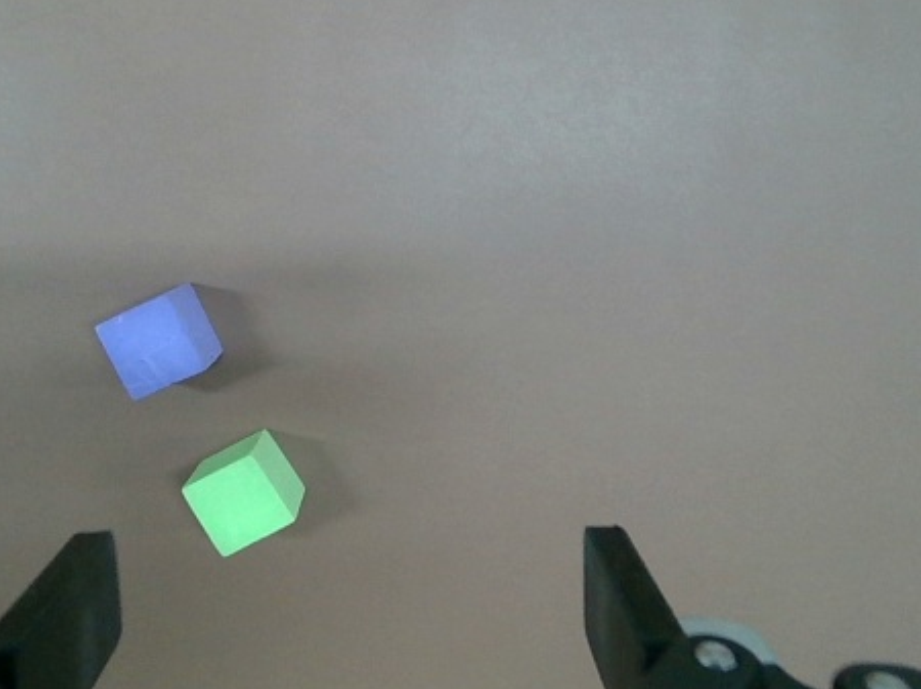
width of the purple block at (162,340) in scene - 2.8 inches
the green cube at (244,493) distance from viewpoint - 22.1 inches
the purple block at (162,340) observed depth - 21.7 inches
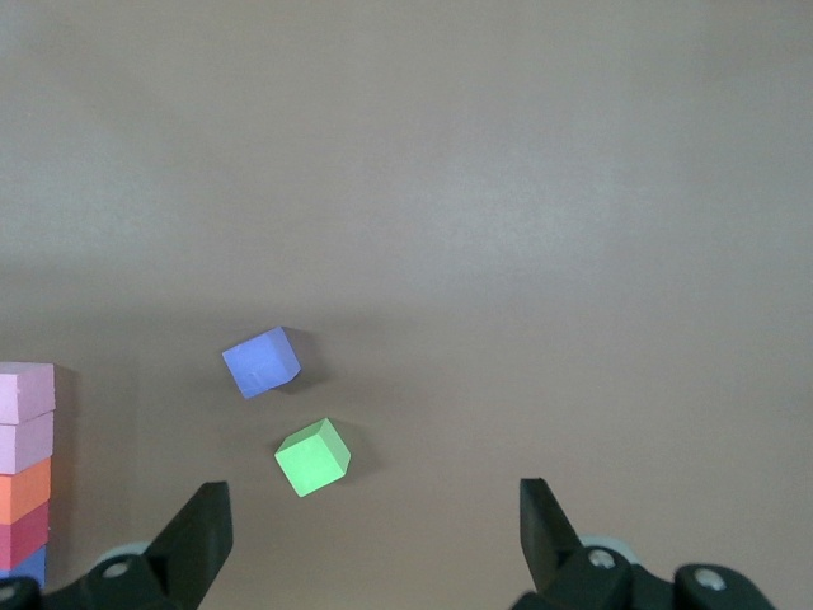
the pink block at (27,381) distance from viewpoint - 22.2 inches
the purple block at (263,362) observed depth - 21.7 inches
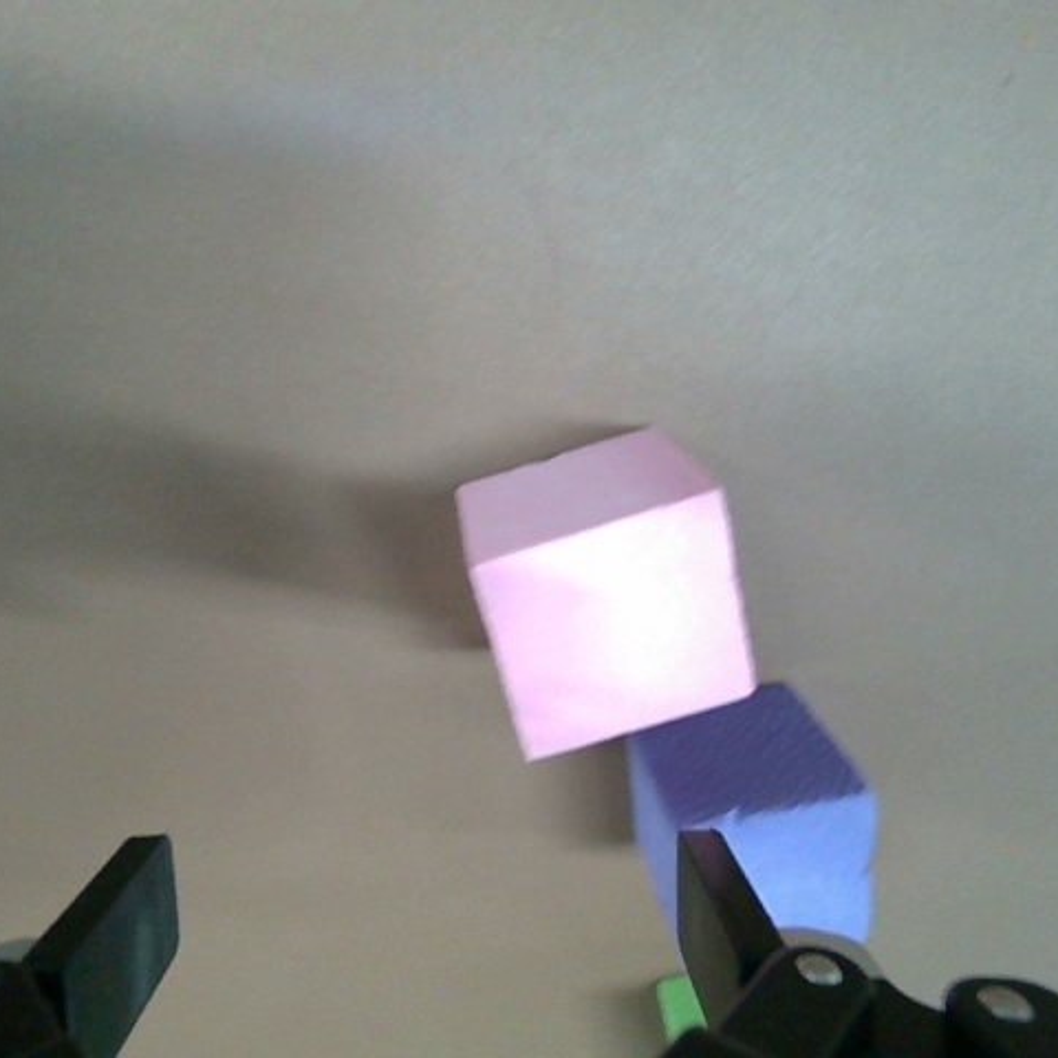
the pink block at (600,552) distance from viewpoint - 7.8 inches
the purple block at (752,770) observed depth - 10.1 inches
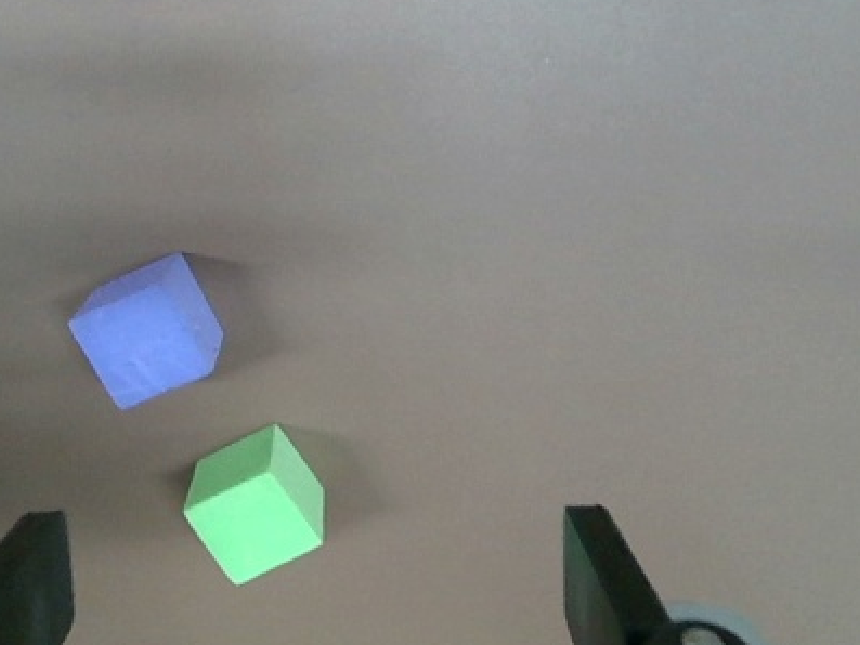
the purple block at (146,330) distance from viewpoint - 18.0 inches
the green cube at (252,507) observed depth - 19.2 inches
